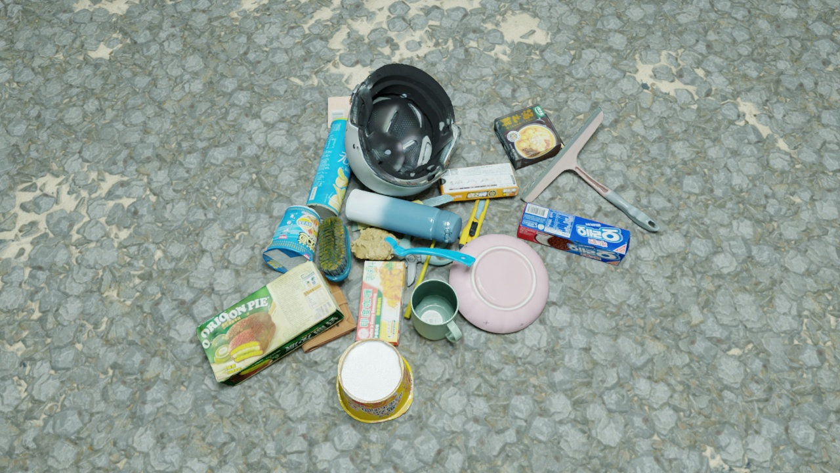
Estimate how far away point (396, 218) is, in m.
1.112
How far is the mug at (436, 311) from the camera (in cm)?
106.9
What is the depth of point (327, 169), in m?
1.190
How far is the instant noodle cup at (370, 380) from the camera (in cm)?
102.4
